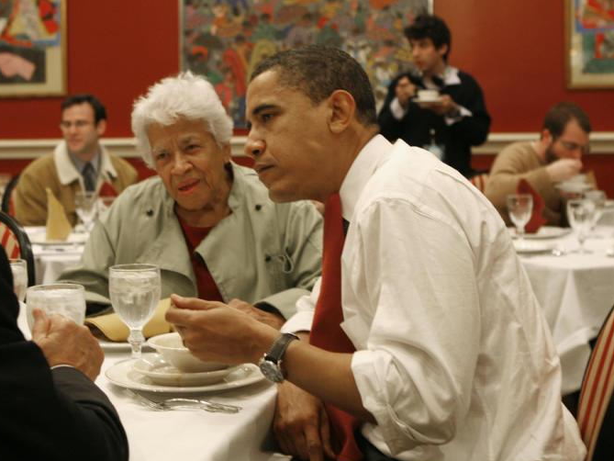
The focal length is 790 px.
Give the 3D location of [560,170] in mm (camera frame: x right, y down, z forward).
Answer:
(1322, -314, 4123)

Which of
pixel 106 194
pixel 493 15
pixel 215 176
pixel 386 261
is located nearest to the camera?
pixel 386 261

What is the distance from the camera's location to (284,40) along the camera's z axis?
6660 millimetres

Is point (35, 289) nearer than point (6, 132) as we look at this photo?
Yes

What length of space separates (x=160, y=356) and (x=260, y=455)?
0.27 metres

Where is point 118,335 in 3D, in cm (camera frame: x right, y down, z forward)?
(-40, 22, 167)

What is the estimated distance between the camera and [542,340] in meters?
1.29

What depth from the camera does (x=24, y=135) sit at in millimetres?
7115

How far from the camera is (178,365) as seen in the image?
135 cm

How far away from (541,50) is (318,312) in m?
5.66

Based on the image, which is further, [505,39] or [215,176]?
[505,39]

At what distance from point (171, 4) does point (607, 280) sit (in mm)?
5045

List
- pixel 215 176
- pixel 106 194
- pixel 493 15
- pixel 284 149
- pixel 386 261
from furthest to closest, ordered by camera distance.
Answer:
pixel 493 15 > pixel 106 194 > pixel 215 176 > pixel 284 149 > pixel 386 261

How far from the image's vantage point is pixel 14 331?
2.71ft

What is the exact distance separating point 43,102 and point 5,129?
17.2 inches

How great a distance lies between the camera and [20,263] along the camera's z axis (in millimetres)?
1593

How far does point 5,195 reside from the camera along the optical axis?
5035 mm

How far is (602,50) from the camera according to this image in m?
6.41

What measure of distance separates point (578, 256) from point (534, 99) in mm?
3769

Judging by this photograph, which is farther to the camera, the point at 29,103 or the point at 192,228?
the point at 29,103

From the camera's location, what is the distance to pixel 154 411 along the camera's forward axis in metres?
1.23

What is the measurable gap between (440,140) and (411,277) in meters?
4.42

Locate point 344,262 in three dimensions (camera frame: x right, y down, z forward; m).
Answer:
(0.06, 0.05, 1.28)
